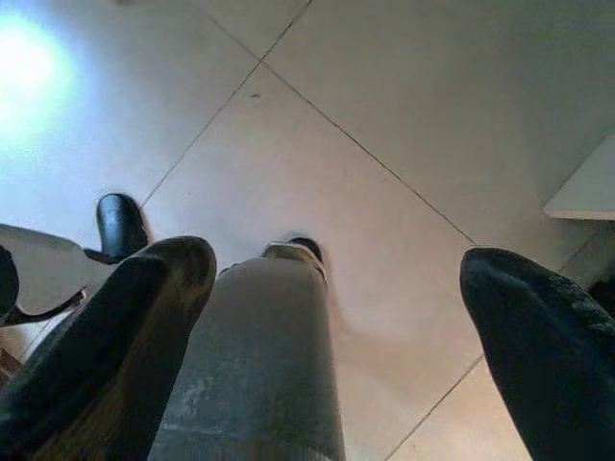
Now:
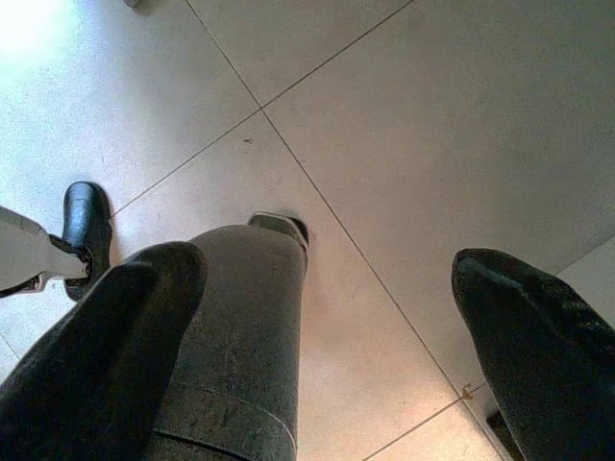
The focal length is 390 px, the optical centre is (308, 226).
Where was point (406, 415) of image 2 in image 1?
hidden
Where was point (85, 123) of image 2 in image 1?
[97, 122]
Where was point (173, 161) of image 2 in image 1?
[189, 135]
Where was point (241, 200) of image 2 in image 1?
[264, 155]
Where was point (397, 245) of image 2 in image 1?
[428, 159]
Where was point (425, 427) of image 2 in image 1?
hidden
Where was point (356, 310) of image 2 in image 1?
[405, 234]
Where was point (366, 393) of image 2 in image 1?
[437, 317]
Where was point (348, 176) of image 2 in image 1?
[362, 103]
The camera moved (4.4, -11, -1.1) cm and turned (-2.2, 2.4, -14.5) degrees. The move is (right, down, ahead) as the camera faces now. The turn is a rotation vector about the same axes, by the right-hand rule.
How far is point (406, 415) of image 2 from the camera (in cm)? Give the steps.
Same point in image 1: hidden, so can't triangulate
Depth by eye ≈ 64.4 cm
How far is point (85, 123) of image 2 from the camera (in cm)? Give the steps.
Same point in image 1: (97, 122)
Lens distortion: small
With the camera's turn undone = (97, 122) rotated by (2.2, -2.4, 14.5) degrees = (109, 50)
Parallax in y = 50 − 123 = -73 px
Pixels from centre = 50 − 226 = -176 px
Depth = (focal length × move down − pixels from centre × move ahead) / parallax = (390 × (-11) − (-176) × (-1.1)) / (-73) = (-4290 − 193.6) / (-73) = -4483.6 / (-73) = 61.4 cm
